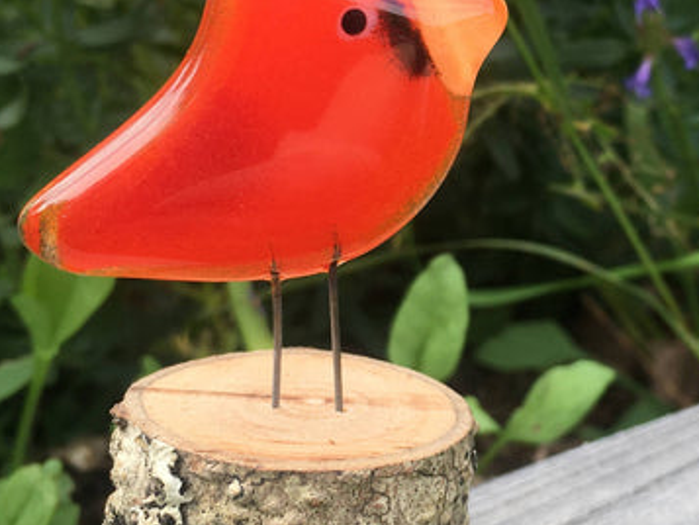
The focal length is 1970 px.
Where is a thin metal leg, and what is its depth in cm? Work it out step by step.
Position in the image: (335, 330)
Edges: (335, 251), (339, 412)
Apparent span = sqrt((339 - 335)**2 + (412 - 251)**2) = 161 px
Actual span ~ 2.6 cm
Depth = focal length * actual span / apparent span = 1970 * 2.6 / 161 = 31.8 cm
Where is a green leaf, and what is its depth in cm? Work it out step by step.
Position in the image: (431, 322)
Edges: (419, 371), (449, 255)
Apparent span = sqrt((449 - 419)**2 + (371 - 255)**2) = 120 px
Actual span ~ 2.4 cm
Depth = focal length * actual span / apparent span = 1970 * 2.4 / 120 = 39.4 cm
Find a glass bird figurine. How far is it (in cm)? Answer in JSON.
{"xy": [282, 126], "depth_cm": 29.9}
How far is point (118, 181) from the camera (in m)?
0.297
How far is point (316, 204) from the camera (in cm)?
30.4
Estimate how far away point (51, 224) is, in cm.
29.8
